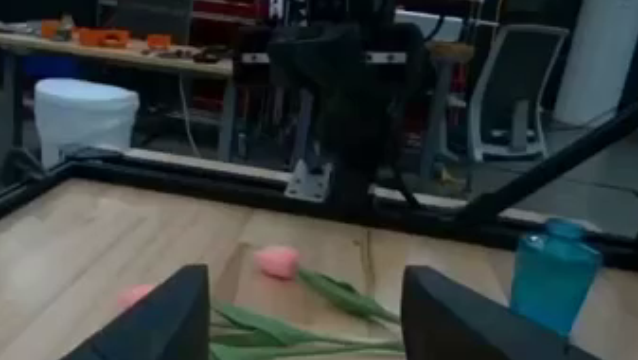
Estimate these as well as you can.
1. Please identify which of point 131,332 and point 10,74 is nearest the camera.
Point 131,332.
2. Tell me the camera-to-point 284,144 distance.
3.61 metres.
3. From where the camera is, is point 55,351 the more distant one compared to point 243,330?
No.
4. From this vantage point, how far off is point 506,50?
3.00 metres.
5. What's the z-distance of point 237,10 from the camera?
3.73 metres.
